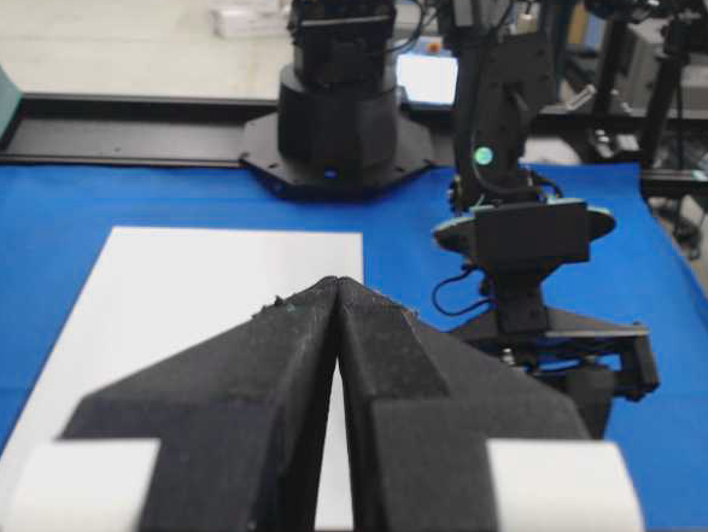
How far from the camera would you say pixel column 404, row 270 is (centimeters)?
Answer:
62.7 cm
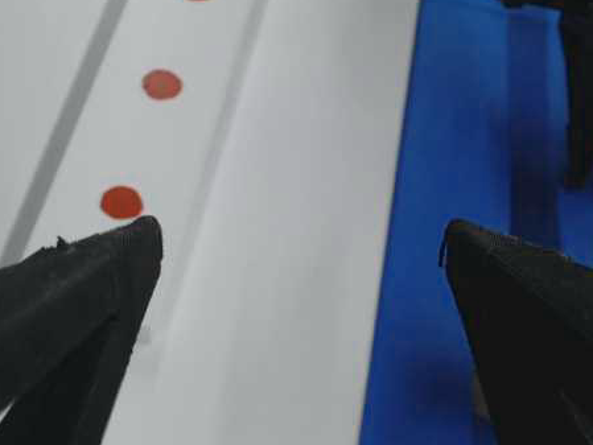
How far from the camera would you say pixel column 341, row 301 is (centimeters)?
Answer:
34.8 cm
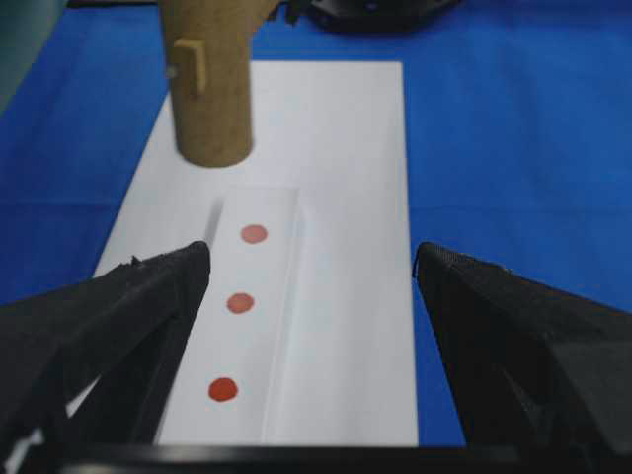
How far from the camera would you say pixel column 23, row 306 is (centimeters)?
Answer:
10.9 cm
